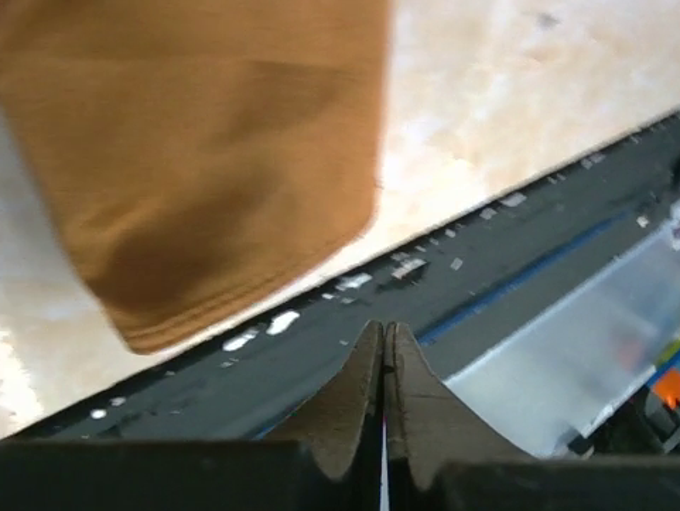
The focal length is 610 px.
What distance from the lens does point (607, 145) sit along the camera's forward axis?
0.315 metres

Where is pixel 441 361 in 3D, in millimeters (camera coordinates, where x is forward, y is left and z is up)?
(318, -54, -56)

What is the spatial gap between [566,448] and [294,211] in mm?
753

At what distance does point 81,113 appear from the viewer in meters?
0.112

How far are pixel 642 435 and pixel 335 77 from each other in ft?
2.991

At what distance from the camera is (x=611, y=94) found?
276 millimetres

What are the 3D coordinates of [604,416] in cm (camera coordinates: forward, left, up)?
(82.5, -37.0, -22.5)

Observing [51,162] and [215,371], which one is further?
[215,371]

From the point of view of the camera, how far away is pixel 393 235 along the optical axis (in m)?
0.230

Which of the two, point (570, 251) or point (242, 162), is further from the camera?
point (570, 251)

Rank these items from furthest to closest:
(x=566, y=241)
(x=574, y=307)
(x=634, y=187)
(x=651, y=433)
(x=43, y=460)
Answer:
(x=651, y=433)
(x=574, y=307)
(x=634, y=187)
(x=566, y=241)
(x=43, y=460)

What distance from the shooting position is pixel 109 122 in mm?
115

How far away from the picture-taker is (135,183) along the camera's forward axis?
0.406 ft

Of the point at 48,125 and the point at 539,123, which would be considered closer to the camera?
the point at 48,125

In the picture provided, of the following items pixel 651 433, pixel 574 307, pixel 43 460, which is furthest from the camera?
pixel 651 433

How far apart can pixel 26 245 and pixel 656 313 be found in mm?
668

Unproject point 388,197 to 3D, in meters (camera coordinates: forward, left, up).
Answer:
(0.212, -0.017, 0.020)

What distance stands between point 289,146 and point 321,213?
0.021 meters

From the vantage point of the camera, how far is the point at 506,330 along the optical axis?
0.358 metres

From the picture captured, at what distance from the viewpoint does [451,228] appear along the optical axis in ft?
0.835

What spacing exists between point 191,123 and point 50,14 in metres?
0.031

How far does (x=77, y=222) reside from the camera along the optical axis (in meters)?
0.123

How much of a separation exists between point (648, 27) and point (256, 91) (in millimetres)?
214
